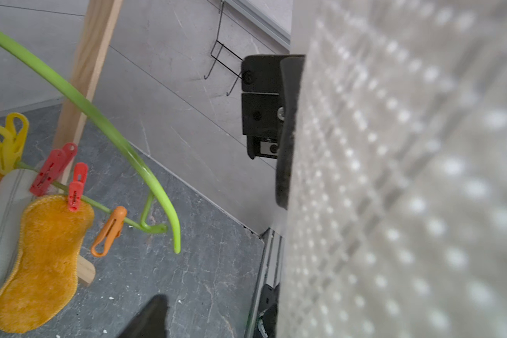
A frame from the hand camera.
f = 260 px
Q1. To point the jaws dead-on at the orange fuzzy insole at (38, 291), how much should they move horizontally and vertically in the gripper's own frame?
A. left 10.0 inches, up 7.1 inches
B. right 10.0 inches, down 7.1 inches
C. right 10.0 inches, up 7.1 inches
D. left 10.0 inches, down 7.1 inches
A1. D

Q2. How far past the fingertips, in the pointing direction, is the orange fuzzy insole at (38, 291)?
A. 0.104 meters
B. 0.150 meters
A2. B

